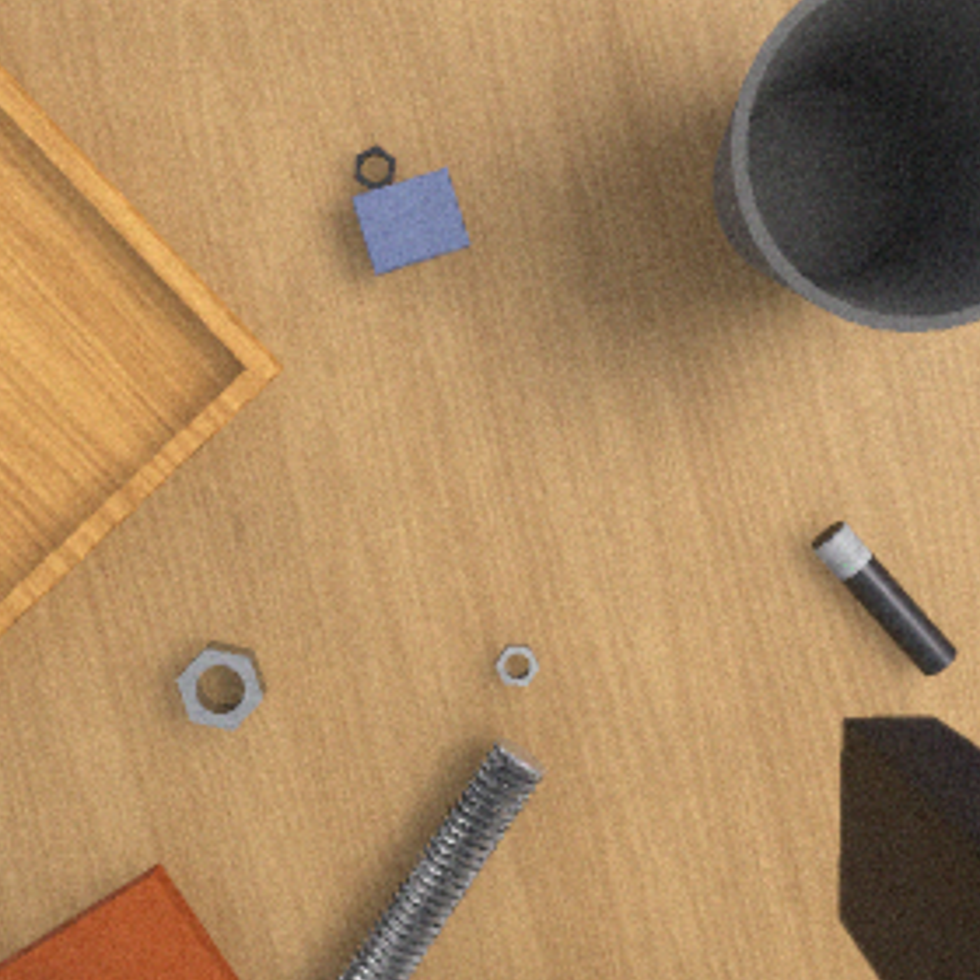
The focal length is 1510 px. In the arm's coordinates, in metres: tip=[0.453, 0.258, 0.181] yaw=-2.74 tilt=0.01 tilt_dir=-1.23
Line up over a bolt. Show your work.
Bolt: pixel (404, 929)
Going straight down, the gripper lands at: (399, 517)
Gap right in the picture ~ 0.000 m
Gap up in the picture ~ -0.101 m
Picture right, in the arm's axes = (cos(yaw), sin(yaw)) = (cos(-2.74), sin(-2.74)) = (-0.920, -0.391)
Picture up, in the arm's axes = (-sin(yaw), cos(yaw)) = (0.391, -0.920)
Move = gap right * picture right + gap up * picture up = 0.000 * (-0.920, -0.391) + (-0.101) * (0.391, -0.920) = (-0.039, 0.093) m
Goal = tip + move = (0.453, 0.258) + (-0.039, 0.093) = (0.414, 0.351) m
Length of the move = sqrt((-0.039)**2 + 0.093**2) = 0.101 m
Lined up before the move (within 0.02 m)? 0.101 >= 0.02, so no
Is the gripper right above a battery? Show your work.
Battery: pixel (883, 600)
Going straight down, the gripper lands at: (399, 517)
Gap right in the picture ~ 0.120 m
Gap up in the picture ~ -0.021 m
Picture right, in the arm's axes = (cos(yaw), sin(yaw)) = (cos(-2.74), sin(-2.74)) = (-0.920, -0.391)
Picture up, in the arm's axes = (-sin(yaw), cos(yaw)) = (0.391, -0.920)
Move = gap right * picture right + gap up * picture up = 0.120 * (-0.920, -0.391) + (-0.021) * (0.391, -0.920) = (-0.119, -0.028) m
Goal = tip + move = (0.453, 0.258) + (-0.119, -0.028) = (0.334, 0.230) m
Length of the move = sqrt((-0.119)**2 + (-0.028)**2) = 0.122 m
Lined up (within 0.02 m)? 0.122 >= 0.02, so no
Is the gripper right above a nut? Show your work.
Nut: pixel (526, 673)
Going straight down, the gripper lands at: (399, 517)
Gap right in the picture ~ 0.032 m
Gap up in the picture ~ -0.041 m
Picture right, in the arm's axes = (cos(yaw), sin(yaw)) = (cos(-2.74), sin(-2.74)) = (-0.920, -0.391)
Picture up, in the arm's axes = (-sin(yaw), cos(yaw)) = (0.391, -0.920)
Move = gap right * picture right + gap up * picture up = 0.032 * (-0.920, -0.391) + (-0.041) * (0.391, -0.920) = (-0.045, 0.025) m
Goal = tip + move = (0.453, 0.258) + (-0.045, 0.025) = (0.408, 0.283) m
Length of the move = sqrt((-0.045)**2 + 0.025**2) = 0.051 m
Lined up (within 0.02 m)? 0.051 >= 0.02, so no
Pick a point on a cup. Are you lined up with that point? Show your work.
Cup: pixel (915, 145)
Going straight down, the gripper lands at: (399, 517)
Gap right in the picture ~ 0.126 m
Gap up in the picture ~ 0.090 m
Picture right, in the arm's axes = (cos(yaw), sin(yaw)) = (cos(-2.74), sin(-2.74)) = (-0.920, -0.391)
Picture up, in the arm's axes = (-sin(yaw), cos(yaw)) = (0.391, -0.920)
Move = gap right * picture right + gap up * picture up = 0.126 * (-0.920, -0.391) + 0.090 * (0.391, -0.920) = (-0.081, -0.132) m
Goal = tip + move = (0.453, 0.258) + (-0.081, -0.132) = (0.372, 0.126) m
Length of the move = sqrt((-0.081)**2 + (-0.132)**2) = 0.155 m
Lined up (within 0.02 m)? 0.155 >= 0.02, so no
